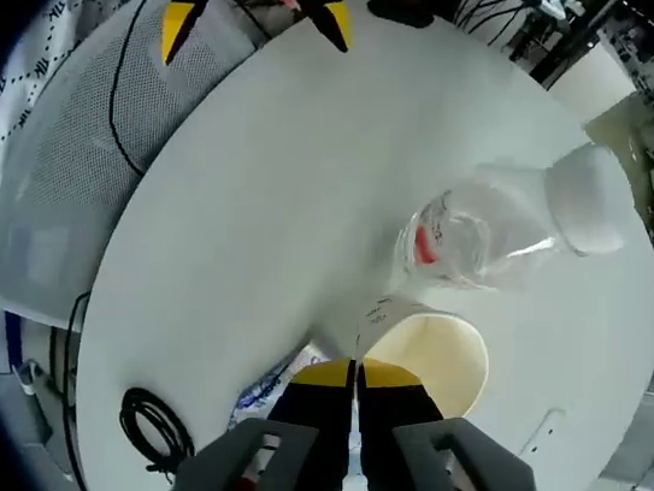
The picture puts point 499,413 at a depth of 7.3 inches.
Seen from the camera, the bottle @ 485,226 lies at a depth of 3.2 inches.
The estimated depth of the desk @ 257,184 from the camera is 8.7 inches.
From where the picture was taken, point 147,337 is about 7.9 inches away.
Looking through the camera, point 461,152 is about 8.9 inches away.
